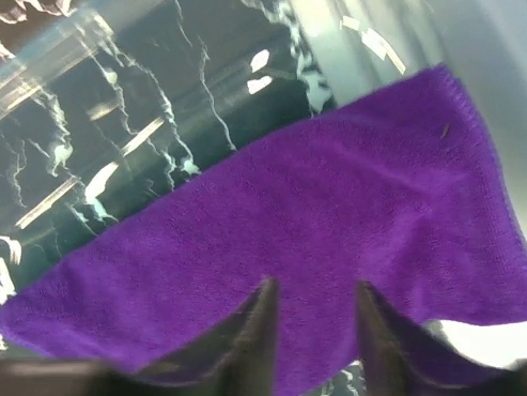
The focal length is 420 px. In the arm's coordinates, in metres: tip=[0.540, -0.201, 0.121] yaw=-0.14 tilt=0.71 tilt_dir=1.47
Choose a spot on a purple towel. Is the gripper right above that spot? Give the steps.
Purple towel: pixel (327, 219)
Spot straight below the gripper: (323, 247)
Error right in the picture ≈ 0.002 m
Error up in the picture ≈ 0.014 m
Picture right, in the arm's axes = (cos(yaw), sin(yaw)) = (cos(-0.14), sin(-0.14)) = (0.990, -0.140)
Picture up, in the arm's axes = (-sin(yaw), cos(yaw)) = (0.140, 0.990)
Move = error right × picture right + error up × picture up = 0.002 × (0.990, -0.140) + 0.014 × (0.140, 0.990) = (0.004, 0.014) m
Target = tip + move = (0.540, -0.201) + (0.004, 0.014) = (0.544, -0.187) m
Length of the move = √(0.004² + 0.014²) = 0.015 m
Lined up (within 0.02 m)? 0.015 < 0.02, so yes
